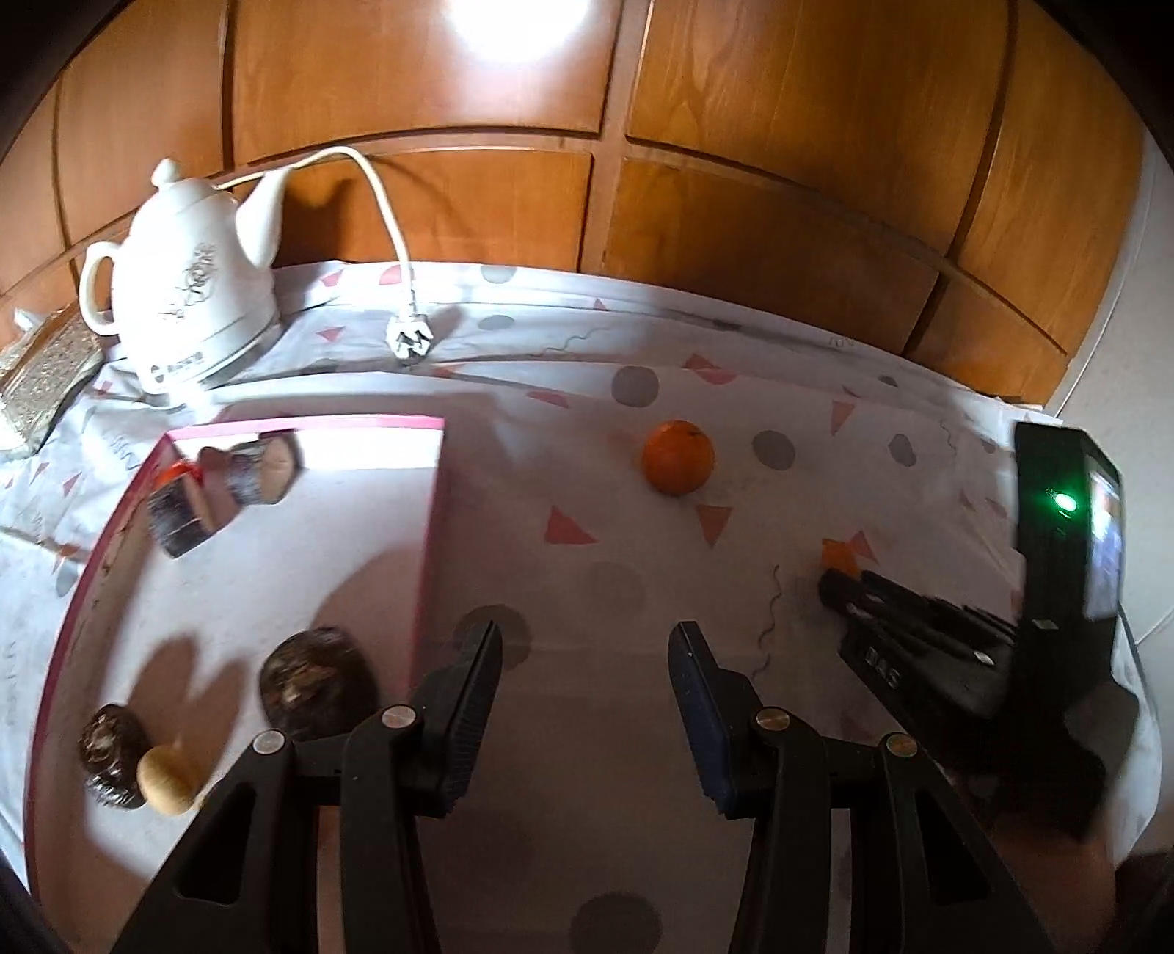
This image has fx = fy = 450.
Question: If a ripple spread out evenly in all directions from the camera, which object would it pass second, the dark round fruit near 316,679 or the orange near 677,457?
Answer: the orange

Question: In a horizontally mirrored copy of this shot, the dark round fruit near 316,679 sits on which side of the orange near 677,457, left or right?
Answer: right

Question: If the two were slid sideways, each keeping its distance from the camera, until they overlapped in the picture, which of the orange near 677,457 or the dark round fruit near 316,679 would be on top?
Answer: the dark round fruit

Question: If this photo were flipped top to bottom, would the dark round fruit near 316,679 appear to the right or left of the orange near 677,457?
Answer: left

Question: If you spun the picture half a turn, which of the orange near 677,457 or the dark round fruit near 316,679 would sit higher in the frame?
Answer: the dark round fruit

